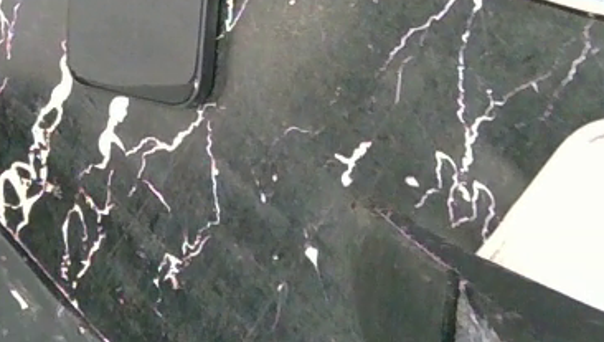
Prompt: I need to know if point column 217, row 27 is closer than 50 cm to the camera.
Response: Yes.

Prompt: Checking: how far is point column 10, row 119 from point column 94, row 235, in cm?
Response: It comes to 7.1 cm.

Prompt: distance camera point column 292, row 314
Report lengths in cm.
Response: Roughly 24.7 cm from the viewpoint.

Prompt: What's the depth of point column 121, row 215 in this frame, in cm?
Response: 28.2 cm or so.

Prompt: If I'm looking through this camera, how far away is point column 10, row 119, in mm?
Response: Roughly 311 mm from the viewpoint.

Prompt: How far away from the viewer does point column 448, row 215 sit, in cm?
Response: 21.5 cm.

